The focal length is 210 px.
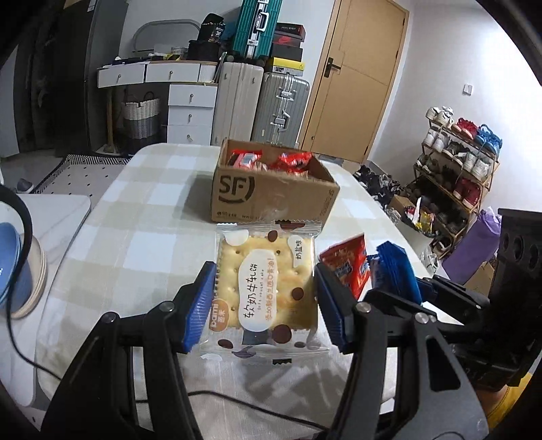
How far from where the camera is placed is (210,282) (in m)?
0.093

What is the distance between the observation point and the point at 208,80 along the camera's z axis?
4.296 ft

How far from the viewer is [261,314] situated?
9.1cm

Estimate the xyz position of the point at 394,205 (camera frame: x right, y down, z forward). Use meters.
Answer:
(1.123, -0.069, 1.567)

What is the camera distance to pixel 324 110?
2254mm

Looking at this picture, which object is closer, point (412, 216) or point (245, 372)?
point (245, 372)

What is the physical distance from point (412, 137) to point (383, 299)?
2.744m

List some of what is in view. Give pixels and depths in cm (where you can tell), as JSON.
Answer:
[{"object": "cracker packet", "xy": [266, 288], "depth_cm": 9.7}, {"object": "checked tablecloth", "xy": [142, 217], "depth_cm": 31.8}, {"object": "shoe rack", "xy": [453, 165]}, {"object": "blue bowl", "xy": [10, 267]}, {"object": "cardboard SF box", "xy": [271, 190], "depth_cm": 31.7}]

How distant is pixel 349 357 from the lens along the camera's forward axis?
199mm

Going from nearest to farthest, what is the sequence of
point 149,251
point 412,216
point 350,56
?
point 149,251 < point 412,216 < point 350,56

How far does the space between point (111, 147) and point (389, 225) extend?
2.141 meters

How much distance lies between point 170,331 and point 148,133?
6.098ft

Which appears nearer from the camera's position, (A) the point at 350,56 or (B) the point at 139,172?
(B) the point at 139,172

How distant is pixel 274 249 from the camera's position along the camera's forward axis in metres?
0.109

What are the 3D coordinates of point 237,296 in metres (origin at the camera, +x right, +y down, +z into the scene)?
(-0.014, 0.041, 0.095)

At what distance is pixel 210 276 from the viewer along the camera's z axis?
0.310 feet

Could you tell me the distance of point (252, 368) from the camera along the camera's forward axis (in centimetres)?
17.6

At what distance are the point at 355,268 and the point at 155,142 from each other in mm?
1859
